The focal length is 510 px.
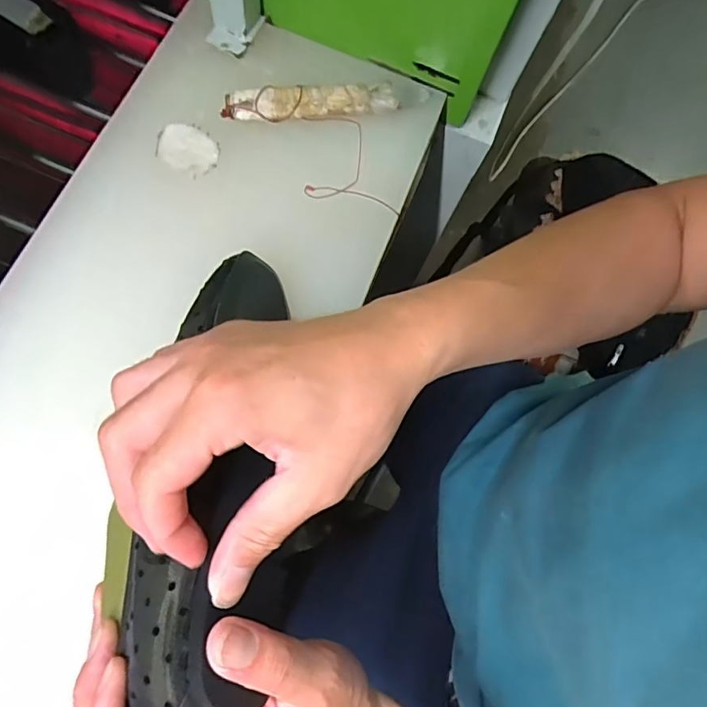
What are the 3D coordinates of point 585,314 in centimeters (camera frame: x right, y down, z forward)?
(13.6, -2.3, 29.9)

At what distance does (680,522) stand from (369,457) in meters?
0.144

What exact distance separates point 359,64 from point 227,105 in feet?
0.411

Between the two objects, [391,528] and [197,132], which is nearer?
[197,132]

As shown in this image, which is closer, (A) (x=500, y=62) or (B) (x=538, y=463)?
(B) (x=538, y=463)

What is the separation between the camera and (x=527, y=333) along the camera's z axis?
11.12 inches

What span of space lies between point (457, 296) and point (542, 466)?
0.466ft

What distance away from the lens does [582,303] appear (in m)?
0.290

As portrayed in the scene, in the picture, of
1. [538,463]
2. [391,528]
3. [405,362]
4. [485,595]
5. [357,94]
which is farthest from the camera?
[391,528]

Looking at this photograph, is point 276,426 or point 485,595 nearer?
point 276,426

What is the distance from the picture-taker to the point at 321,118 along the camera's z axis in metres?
0.408

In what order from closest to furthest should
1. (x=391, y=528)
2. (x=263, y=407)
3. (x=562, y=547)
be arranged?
(x=263, y=407) < (x=562, y=547) < (x=391, y=528)

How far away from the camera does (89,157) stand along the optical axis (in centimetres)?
38.8

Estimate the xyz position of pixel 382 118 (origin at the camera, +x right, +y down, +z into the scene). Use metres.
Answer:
(0.024, -0.193, 0.419)

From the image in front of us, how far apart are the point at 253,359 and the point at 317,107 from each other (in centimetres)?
28.1

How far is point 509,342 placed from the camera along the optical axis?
281 millimetres

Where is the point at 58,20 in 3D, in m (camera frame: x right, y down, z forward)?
(-0.251, -0.283, 0.432)

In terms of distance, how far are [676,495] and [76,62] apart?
55.7 centimetres

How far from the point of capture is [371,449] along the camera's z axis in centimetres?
21.8

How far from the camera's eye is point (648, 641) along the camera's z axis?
22.8cm

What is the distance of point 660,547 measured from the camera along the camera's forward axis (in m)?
0.234

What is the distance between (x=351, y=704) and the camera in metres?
0.256

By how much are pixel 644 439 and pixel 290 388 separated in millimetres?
190
